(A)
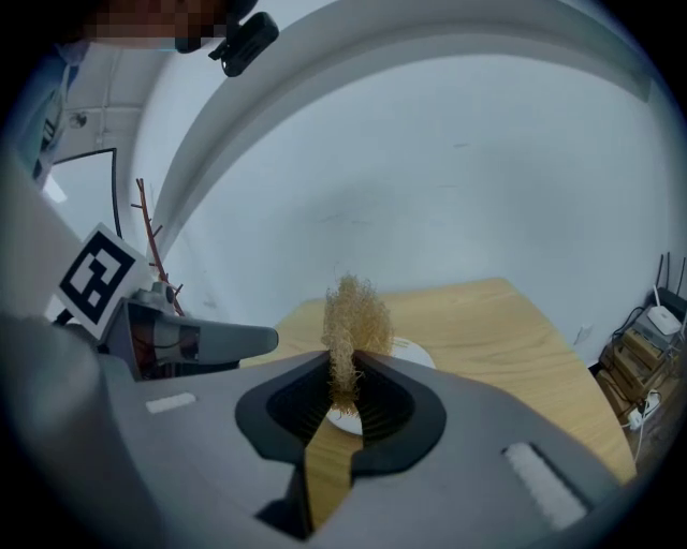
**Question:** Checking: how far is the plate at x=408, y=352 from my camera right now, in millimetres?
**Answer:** 225mm

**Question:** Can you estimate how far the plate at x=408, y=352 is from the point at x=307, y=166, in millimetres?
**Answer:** 491mm

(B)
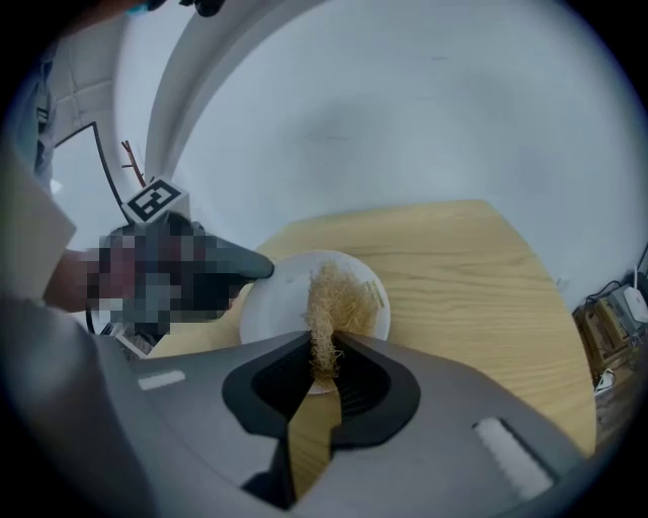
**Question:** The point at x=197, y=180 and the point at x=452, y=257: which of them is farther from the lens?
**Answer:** the point at x=197, y=180

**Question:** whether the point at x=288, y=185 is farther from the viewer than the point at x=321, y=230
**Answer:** yes

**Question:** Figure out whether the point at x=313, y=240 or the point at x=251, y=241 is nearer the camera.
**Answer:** the point at x=313, y=240

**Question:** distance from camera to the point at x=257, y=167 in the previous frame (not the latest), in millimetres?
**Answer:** 448mm

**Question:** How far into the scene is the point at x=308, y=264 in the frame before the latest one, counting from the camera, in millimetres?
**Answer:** 503mm

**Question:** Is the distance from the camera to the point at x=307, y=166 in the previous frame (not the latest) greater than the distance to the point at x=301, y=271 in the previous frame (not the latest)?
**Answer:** no

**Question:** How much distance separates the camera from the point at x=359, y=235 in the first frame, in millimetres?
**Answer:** 416mm

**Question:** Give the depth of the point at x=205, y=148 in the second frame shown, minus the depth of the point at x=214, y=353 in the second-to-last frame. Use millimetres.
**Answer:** 395mm

